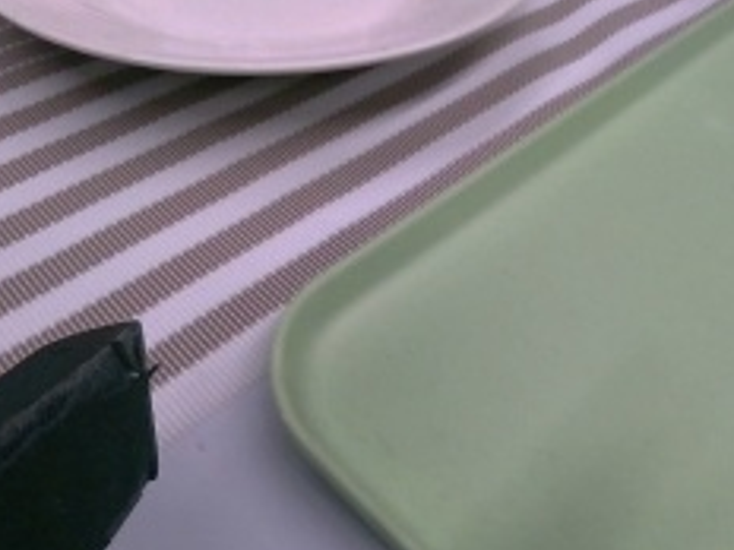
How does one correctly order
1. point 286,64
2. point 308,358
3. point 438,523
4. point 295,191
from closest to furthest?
point 438,523 → point 308,358 → point 286,64 → point 295,191

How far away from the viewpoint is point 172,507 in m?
0.15

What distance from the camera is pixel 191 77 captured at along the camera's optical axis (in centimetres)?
25.5

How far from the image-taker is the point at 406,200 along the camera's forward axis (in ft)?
0.71

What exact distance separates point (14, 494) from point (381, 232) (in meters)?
0.15

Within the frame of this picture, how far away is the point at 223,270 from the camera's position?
0.648 feet

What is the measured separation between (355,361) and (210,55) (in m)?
0.10

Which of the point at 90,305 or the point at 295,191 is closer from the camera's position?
the point at 90,305

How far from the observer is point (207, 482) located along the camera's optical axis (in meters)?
0.16

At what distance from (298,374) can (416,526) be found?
46 millimetres

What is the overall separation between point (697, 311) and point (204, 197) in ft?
0.49

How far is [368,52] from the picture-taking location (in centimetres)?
20.4

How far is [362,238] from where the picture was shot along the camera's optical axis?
0.675 feet

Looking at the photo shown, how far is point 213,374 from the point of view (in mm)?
176

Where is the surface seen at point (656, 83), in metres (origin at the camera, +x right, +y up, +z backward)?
(0.108, 0.072, -0.251)

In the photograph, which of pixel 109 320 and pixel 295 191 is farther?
pixel 295 191

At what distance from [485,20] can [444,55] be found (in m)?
0.05

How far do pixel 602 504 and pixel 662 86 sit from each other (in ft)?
0.56

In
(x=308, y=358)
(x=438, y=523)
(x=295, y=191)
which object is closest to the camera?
(x=438, y=523)

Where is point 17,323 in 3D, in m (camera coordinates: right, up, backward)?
(-0.090, -0.013, -0.186)

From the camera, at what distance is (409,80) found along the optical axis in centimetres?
25.6

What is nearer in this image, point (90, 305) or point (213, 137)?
point (90, 305)

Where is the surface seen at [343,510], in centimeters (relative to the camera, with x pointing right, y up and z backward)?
(-0.5, -5.3, -15.3)
